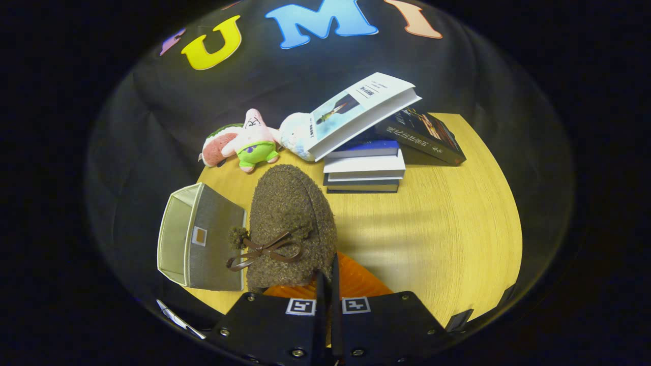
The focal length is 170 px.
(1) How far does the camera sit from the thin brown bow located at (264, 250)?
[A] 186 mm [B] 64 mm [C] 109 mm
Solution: C
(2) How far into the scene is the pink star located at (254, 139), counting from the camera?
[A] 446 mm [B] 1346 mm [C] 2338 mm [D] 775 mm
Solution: A
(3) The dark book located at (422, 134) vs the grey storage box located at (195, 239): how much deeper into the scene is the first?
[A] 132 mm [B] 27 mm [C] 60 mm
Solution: C
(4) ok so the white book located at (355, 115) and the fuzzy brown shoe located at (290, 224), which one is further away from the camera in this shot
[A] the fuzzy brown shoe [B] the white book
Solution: B
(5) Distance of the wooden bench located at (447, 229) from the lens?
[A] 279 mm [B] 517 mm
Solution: A
